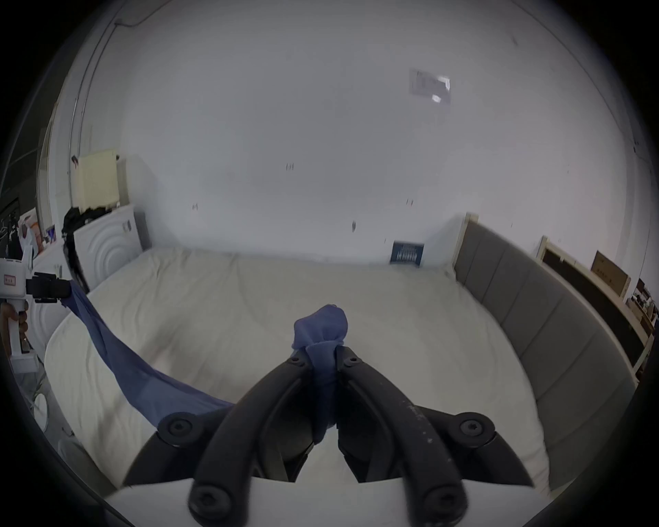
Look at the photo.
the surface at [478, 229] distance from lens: 72.7cm
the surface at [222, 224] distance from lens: 104.3cm
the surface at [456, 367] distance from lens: 42.5cm
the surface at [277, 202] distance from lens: 96.8cm
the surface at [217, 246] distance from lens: 110.9cm
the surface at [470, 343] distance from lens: 49.2cm
